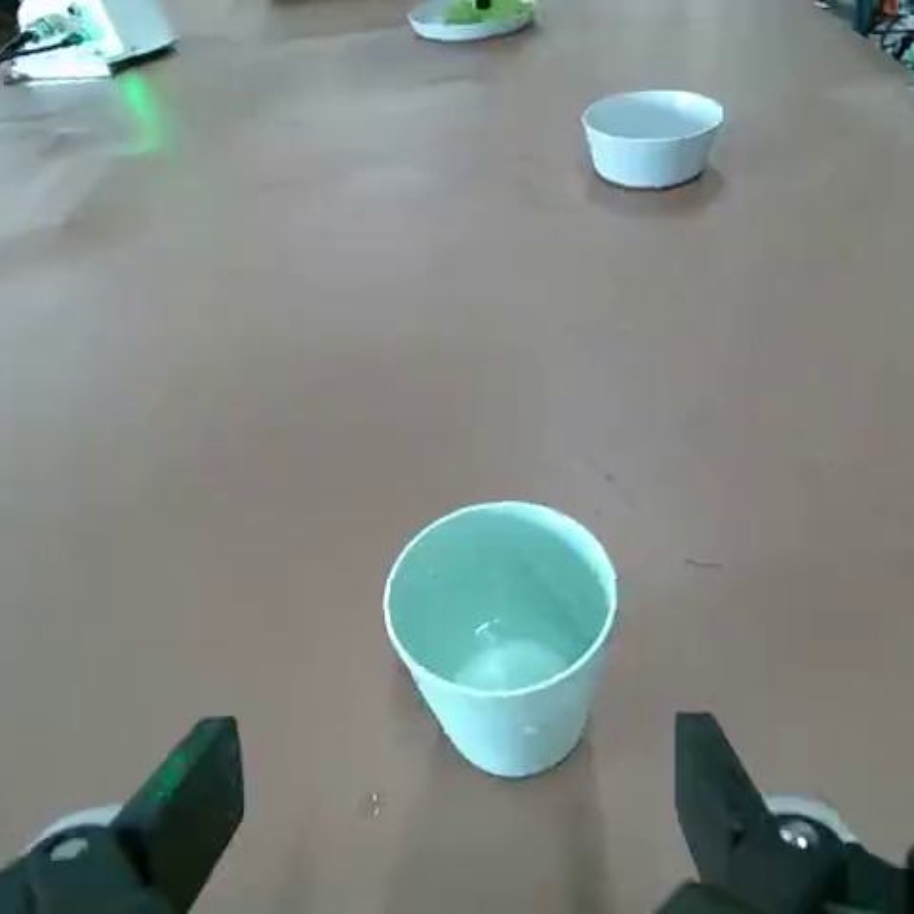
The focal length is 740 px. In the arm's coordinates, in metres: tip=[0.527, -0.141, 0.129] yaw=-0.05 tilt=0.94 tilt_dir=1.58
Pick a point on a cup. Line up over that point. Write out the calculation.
Cup: at (499, 595)
Going straight down, the gripper lands at: (511, 909)
Gap right in the picture ~ -0.001 m
Gap up in the picture ~ 0.105 m
Picture right, in the arm's axes = (cos(yaw), sin(yaw)) = (cos(-0.05), sin(-0.05)) = (0.999, -0.050)
Picture up, in the arm's axes = (-sin(yaw), cos(yaw)) = (0.050, 0.999)
Move = gap right * picture right + gap up * picture up = -0.001 * (0.999, -0.050) + 0.105 * (0.050, 0.999) = (0.004, 0.105) m
Target = tip + move = (0.527, -0.141) + (0.004, 0.105) = (0.531, -0.036) m
Distance to move = sqrt(0.004**2 + 0.105**2) = 0.105 m
Already lined up (within 0.02 m)? 0.105 >= 0.02, so no
